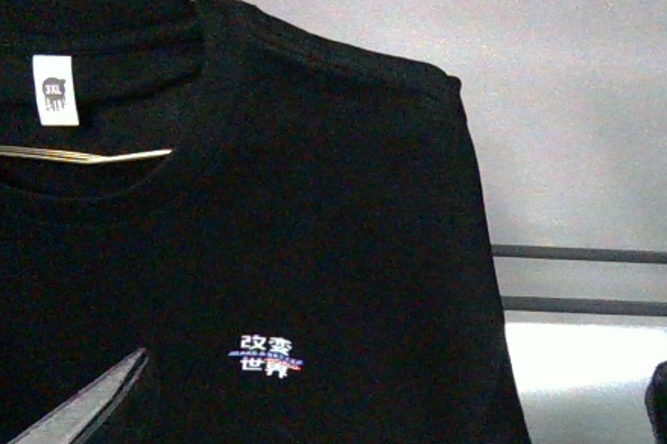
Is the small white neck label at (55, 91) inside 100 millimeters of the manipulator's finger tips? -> No
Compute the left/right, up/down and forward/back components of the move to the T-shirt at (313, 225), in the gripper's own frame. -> Left 24 millimeters, down 74 millimeters, forward 203 millimeters
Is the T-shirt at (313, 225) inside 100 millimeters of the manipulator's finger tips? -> No
